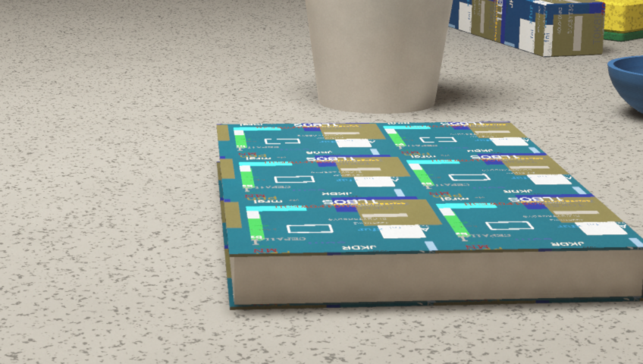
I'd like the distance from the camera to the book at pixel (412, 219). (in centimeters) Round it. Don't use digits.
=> Forty-four centimetres
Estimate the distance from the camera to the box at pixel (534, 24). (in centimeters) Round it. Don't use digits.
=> Ninety centimetres
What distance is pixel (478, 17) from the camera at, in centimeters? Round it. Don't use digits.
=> Ninety-nine centimetres
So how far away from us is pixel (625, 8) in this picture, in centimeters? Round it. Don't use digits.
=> Ninety-six centimetres
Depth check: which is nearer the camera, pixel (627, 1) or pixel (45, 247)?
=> Pixel (45, 247)
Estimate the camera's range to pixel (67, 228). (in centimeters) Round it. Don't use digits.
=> Forty-nine centimetres
